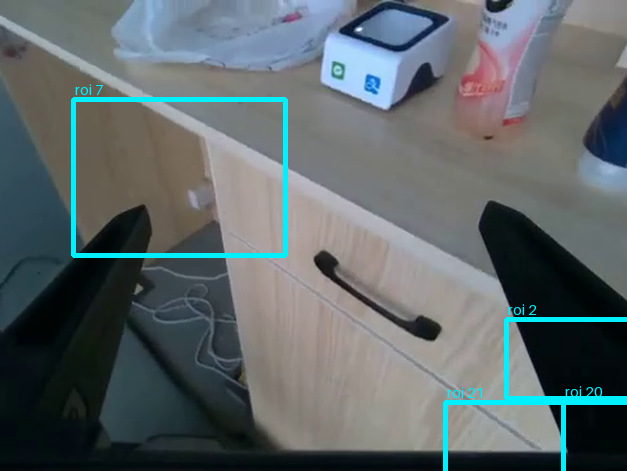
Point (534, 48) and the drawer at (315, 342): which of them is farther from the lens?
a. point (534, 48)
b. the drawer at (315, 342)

b.

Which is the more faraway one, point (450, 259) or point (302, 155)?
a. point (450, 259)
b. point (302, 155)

b.

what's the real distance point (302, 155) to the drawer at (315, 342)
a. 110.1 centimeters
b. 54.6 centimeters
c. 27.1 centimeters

c.

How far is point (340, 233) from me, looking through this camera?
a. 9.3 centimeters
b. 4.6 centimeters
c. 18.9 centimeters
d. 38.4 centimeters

d.

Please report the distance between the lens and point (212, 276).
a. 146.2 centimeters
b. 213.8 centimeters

a.

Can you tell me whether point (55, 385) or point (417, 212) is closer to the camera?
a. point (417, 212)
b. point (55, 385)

b.

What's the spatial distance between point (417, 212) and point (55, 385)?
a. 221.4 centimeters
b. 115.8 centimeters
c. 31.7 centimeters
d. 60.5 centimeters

c.

